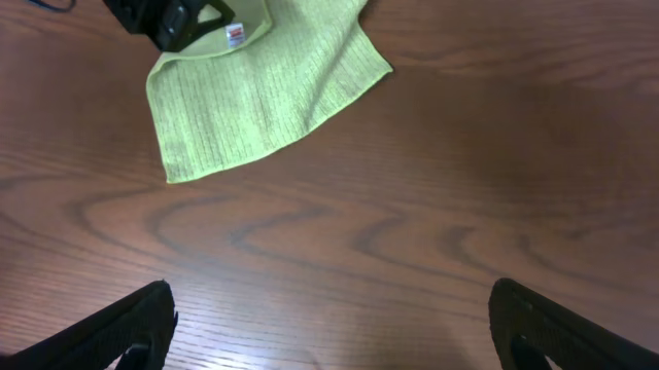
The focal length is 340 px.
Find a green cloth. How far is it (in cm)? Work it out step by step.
Position in the image: (241, 99)
Opposite edges: (152, 113), (365, 34)
Apparent size = √((365 − 152)² + (113 − 34)²) = 227 px
Actual size ≈ 27.5 cm
Depth = focal length × actual size / apparent size = 340 × 27.5 / 227 = 41.2 cm
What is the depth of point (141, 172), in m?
0.389
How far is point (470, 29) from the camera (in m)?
0.405
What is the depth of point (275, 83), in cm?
40.3
